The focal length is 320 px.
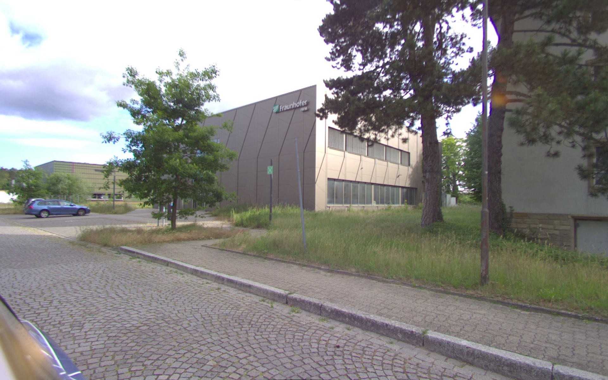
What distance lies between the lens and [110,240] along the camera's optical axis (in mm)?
10661

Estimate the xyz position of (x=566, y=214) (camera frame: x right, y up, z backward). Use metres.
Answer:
(11.95, -1.13, -14.11)

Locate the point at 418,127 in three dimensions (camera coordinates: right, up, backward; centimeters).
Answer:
(355, 176, -938)

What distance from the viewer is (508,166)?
15677 millimetres

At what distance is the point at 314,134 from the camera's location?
23913 mm

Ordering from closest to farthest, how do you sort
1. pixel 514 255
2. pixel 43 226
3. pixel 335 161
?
pixel 514 255 → pixel 43 226 → pixel 335 161

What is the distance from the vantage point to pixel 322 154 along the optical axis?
24.5 metres

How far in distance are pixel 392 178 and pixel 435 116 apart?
2609 cm

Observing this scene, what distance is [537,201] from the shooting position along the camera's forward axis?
1487 centimetres

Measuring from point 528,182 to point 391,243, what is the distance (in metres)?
11.4

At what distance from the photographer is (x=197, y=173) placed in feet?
38.3

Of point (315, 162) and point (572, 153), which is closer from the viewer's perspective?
point (572, 153)

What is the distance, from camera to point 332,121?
11302 mm

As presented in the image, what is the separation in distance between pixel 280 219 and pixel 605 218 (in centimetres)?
1504

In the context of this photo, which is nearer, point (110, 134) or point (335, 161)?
point (110, 134)

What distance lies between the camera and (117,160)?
476 inches

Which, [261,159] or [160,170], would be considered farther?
[261,159]

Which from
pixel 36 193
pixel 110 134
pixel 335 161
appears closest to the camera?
pixel 110 134

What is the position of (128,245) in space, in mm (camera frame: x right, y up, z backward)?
(-5321, -1708, -9810)

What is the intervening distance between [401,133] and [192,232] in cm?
859

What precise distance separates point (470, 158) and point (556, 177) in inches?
1528

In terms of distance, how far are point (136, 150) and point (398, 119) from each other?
387 inches

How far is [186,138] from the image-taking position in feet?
41.3
